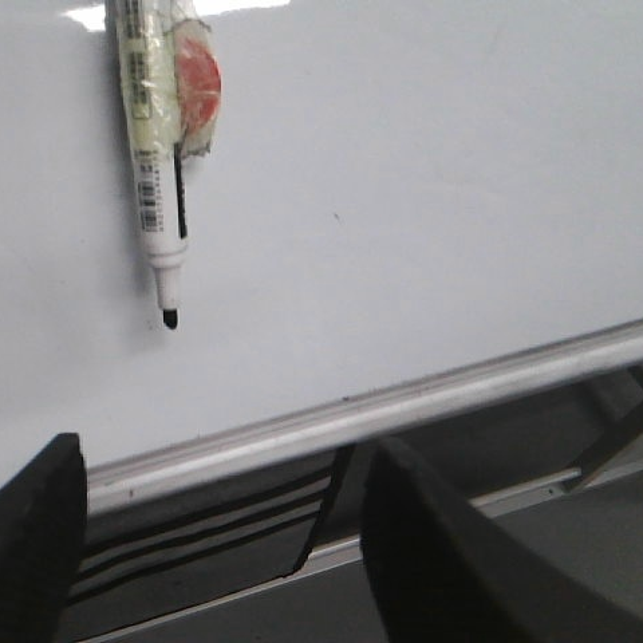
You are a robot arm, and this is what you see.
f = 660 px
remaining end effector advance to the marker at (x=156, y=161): 9.3 cm
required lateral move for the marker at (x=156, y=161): left
